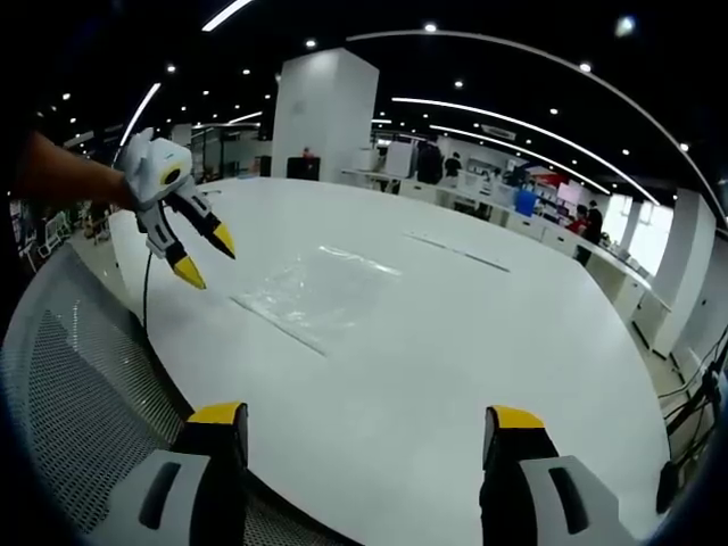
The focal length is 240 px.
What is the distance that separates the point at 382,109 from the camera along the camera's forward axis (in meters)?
4.283

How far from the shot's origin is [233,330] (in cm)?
24.5

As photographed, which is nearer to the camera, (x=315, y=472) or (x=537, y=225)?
(x=315, y=472)

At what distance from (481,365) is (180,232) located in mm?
707

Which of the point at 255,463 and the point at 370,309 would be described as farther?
the point at 370,309

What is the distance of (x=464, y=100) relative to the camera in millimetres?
3487

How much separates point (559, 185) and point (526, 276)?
215.50 inches

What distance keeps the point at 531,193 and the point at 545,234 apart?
42.7 centimetres

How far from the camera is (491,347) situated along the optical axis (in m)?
0.274

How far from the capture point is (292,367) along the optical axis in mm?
217

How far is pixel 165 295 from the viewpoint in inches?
10.73

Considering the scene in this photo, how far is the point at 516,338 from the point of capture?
29.5 centimetres

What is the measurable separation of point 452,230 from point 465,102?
4.951 m

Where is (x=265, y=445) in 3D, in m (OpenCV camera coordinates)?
(-0.075, 0.119, 0.145)

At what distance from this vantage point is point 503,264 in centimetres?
54.7

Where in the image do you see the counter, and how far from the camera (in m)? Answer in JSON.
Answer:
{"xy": [478, 341], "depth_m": 0.282}

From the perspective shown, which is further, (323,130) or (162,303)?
(323,130)

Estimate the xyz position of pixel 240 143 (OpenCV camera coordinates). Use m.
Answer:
(-2.801, -3.330, 4.193)
